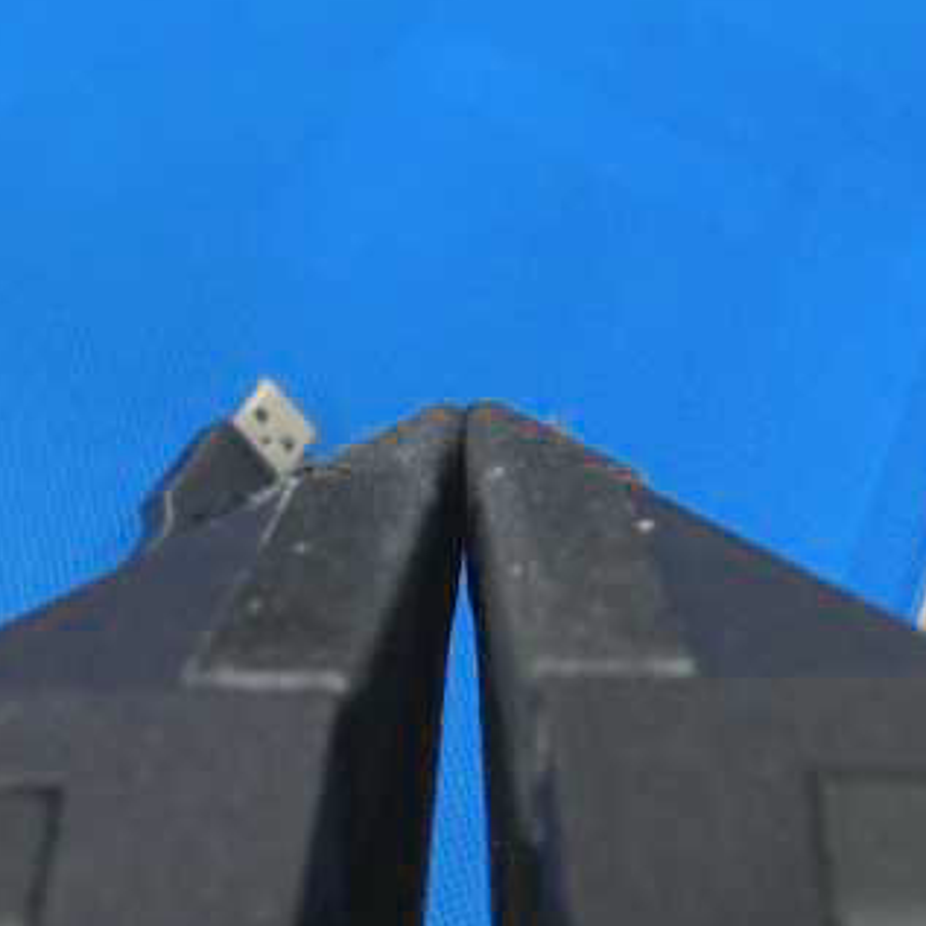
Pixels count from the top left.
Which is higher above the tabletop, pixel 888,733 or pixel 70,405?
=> pixel 888,733
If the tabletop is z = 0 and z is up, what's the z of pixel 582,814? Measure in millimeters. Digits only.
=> 166
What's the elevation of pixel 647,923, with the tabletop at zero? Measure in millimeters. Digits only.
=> 168
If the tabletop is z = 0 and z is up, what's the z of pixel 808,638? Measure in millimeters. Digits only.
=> 158
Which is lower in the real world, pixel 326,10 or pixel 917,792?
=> pixel 326,10
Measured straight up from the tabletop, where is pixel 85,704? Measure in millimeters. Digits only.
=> 160
